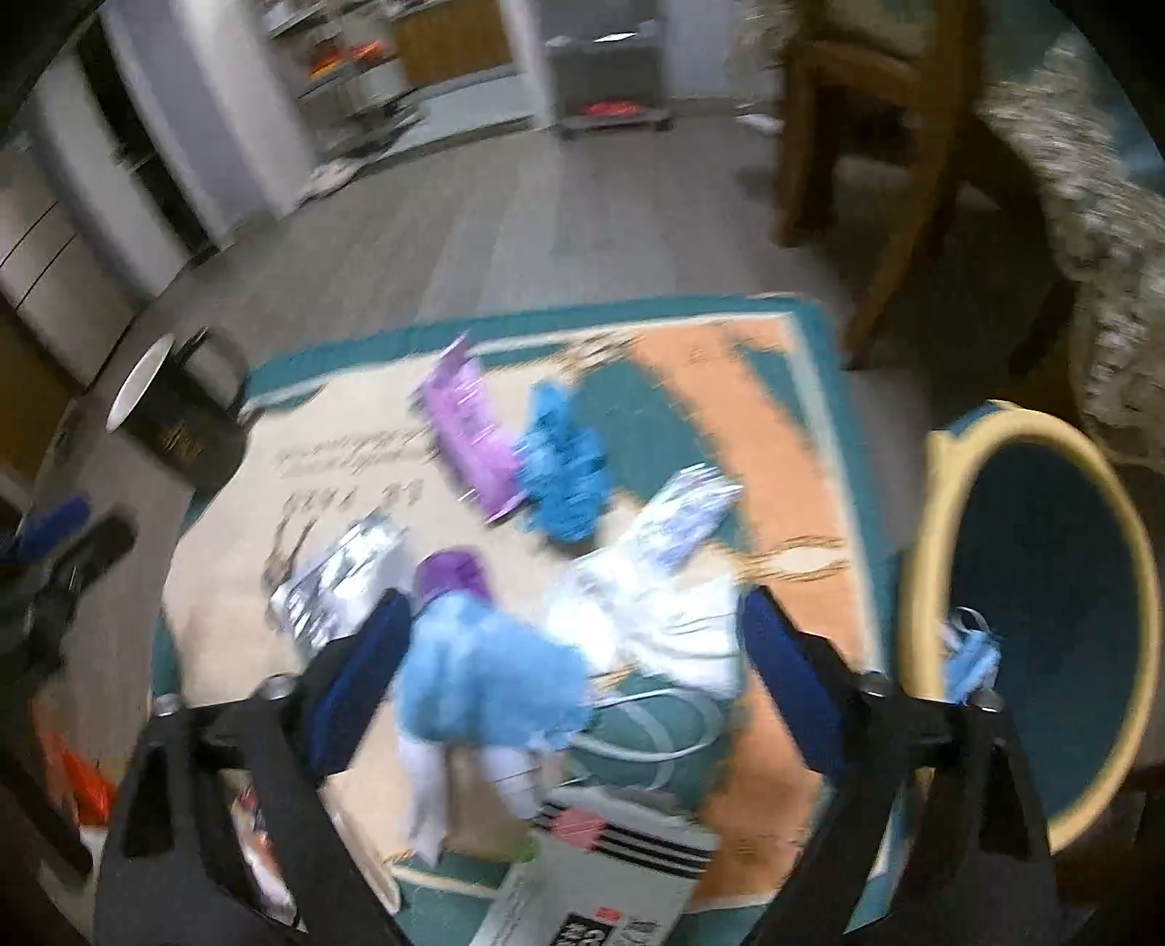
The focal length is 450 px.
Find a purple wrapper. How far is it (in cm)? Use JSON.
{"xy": [474, 431], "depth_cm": 24.2}
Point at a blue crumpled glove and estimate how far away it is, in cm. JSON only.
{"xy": [559, 465], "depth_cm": 20.9}
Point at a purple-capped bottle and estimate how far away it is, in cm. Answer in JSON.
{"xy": [448, 571], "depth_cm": 19.6}
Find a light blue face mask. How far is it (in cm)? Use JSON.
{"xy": [488, 683], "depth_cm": 14.3}
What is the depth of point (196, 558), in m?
0.257
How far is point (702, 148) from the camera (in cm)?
93.2
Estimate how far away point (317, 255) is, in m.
0.992
